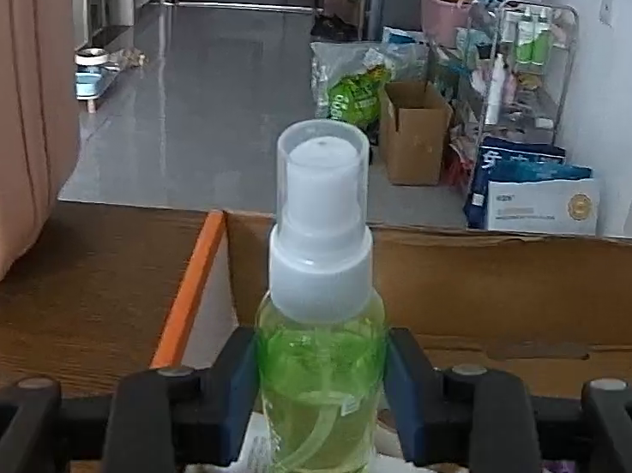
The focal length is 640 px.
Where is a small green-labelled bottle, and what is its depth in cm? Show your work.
Pixel: (320, 323)
Edge pixels: (257, 317), (384, 317)
Span in the image = 384 − 257 = 127 px
Actual span ≈ 2.7 cm
Depth = focal length × actual span ÷ span in the image = 640 × 2.7 ÷ 127 = 13.6 cm
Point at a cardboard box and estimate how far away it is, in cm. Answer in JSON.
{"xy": [415, 118], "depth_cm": 204.7}
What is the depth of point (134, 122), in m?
2.536
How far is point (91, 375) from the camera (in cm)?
27.2
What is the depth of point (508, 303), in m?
0.296
